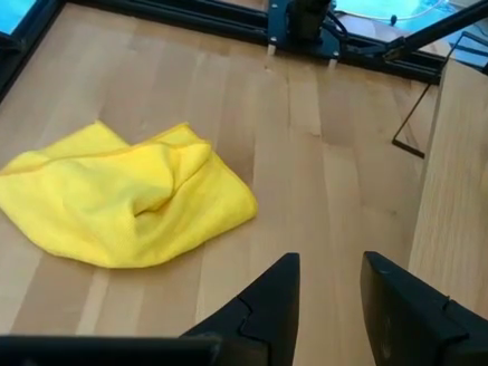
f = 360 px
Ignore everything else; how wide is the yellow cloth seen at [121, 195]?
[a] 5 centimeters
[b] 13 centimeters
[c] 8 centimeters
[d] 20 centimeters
[d] 20 centimeters
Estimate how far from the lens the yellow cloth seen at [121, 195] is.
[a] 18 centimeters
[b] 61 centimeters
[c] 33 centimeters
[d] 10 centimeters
[c] 33 centimeters
